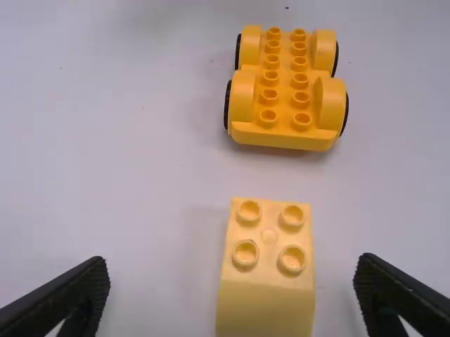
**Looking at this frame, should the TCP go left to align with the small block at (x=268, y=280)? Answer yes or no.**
no

